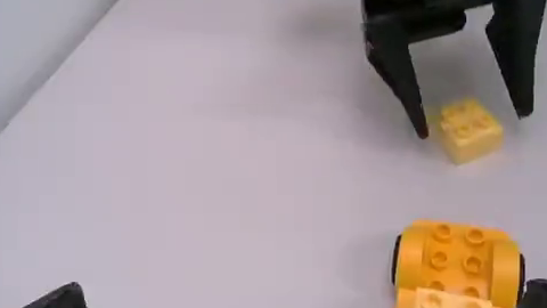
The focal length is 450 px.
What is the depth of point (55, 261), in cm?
29.7
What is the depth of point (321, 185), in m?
0.296
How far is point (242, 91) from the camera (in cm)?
38.4
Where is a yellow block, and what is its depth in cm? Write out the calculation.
Pixel: (470, 134)
Opposite edges: (440, 142), (494, 117)
Span in the image = √((494 - 440)² + (142 - 117)²) = 60 px
Real span ≈ 3.6 cm
Depth = focal length × real span / span in the image = 450 × 3.6 / 60 = 27.0 cm
